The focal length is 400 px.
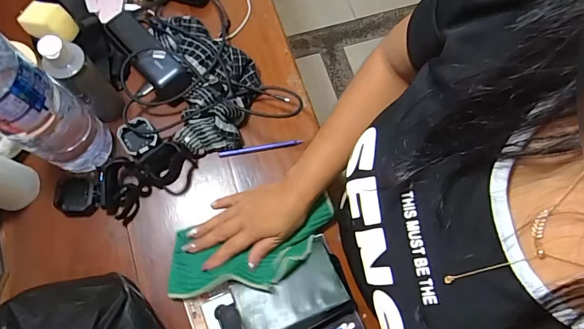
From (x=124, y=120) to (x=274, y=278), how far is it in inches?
12.64

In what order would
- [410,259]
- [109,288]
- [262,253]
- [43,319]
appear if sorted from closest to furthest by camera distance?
[410,259] < [43,319] < [109,288] < [262,253]

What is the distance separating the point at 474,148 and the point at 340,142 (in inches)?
10.65

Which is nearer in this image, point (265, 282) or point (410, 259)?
point (410, 259)

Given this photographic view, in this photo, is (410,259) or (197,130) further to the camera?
(197,130)

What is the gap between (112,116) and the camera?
2.013 feet

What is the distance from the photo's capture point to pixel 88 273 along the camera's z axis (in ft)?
1.830

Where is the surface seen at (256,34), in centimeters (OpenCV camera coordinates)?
(-6.0, -22.1, 68.8)

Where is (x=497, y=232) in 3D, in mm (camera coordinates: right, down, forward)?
(121, 40, 238)

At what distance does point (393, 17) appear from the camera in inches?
66.91

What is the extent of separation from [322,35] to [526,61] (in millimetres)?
1523

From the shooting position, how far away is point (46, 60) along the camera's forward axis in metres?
0.476

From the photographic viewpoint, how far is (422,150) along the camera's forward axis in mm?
266

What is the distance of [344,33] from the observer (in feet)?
5.462

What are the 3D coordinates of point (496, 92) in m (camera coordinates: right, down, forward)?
(0.112, -0.039, 0.220)

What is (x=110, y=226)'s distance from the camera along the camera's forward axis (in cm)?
58.1

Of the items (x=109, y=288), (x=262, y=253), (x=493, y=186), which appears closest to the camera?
(x=493, y=186)

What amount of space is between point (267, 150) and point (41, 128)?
0.295 m

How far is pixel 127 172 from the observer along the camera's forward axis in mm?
594

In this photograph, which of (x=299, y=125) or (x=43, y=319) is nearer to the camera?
(x=43, y=319)

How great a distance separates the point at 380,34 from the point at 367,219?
1.534 meters

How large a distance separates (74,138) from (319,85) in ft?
3.880

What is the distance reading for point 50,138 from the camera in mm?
491
